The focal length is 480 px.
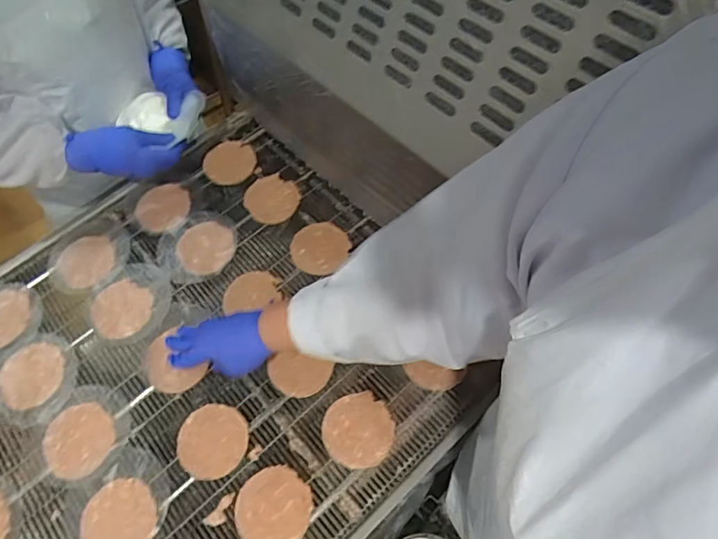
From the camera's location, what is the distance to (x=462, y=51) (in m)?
0.453

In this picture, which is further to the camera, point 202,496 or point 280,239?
point 280,239

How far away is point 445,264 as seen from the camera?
394 mm

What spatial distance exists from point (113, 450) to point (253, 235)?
1.116ft

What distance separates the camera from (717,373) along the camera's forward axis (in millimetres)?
163

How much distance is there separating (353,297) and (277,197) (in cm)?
31.4

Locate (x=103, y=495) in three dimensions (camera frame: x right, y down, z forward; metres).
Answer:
(-0.300, 0.265, 0.566)

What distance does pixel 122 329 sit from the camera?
0.669 m

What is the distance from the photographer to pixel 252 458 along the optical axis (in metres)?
0.583

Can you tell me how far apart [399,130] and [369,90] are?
2.15 inches

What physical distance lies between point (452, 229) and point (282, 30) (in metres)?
0.657

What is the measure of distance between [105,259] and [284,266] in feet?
0.880

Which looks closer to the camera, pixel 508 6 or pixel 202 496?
pixel 508 6

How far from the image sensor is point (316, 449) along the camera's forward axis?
590 millimetres

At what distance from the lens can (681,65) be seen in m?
0.189

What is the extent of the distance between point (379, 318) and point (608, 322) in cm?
29.0

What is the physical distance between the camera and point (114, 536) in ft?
1.788

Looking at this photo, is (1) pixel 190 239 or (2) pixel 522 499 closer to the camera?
(2) pixel 522 499

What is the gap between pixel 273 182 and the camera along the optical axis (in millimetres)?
762

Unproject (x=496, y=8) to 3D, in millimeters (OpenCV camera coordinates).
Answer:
(121, -230, 426)

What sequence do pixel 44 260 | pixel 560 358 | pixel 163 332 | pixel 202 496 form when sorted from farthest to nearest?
pixel 44 260, pixel 163 332, pixel 202 496, pixel 560 358

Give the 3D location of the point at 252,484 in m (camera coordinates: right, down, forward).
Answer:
(-0.126, 0.253, 0.568)

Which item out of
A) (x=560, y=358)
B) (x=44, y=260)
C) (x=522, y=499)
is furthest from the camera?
(x=44, y=260)
